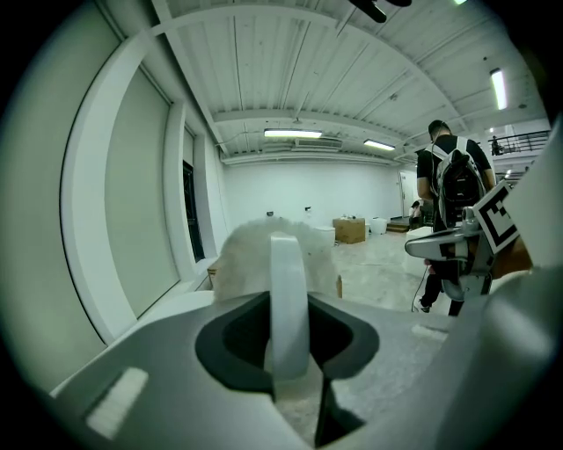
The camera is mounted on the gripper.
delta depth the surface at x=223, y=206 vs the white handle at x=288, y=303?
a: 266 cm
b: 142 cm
a
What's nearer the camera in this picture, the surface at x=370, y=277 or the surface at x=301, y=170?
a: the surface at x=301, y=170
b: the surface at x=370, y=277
b
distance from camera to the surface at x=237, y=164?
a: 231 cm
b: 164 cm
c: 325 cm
c
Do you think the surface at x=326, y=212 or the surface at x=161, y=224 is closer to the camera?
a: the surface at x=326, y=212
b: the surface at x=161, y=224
b
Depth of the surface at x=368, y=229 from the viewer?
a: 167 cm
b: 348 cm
b
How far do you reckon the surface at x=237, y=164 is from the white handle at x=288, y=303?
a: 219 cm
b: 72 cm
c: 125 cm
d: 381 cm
d
